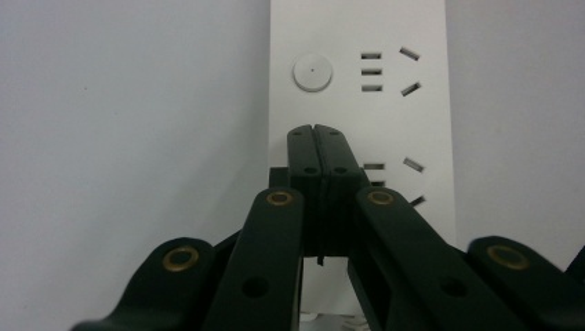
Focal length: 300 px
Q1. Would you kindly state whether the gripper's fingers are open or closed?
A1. The gripper's fingers are closed.

Q2. For this image, is the round button near (x=312, y=73) less than 5 centimetres away from the camera?
A2. no

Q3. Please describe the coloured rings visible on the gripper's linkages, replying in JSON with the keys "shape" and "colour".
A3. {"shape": "circular", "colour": "brass"}

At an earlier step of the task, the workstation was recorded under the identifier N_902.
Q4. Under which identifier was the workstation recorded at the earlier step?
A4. Identifier N_902.

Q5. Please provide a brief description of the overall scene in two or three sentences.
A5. A black robotic gripper extends from the bottom of the image over a white power strip with several slotted sockets and a round button. The power strip lies on a plain, pale grey surface.

Q6. what depth is pixel (x=71, y=240) at
Measure in centimeters. A rough figure will do. Tell me briefly.
A6. 15 centimetres from the camera.

Q7. Now find how far pixel (x=340, y=181) is from the round button near (x=312, y=73). Measure in centimeters. A rough figure will do. Tell me briefly.
A7. Close to 5 centimetres.

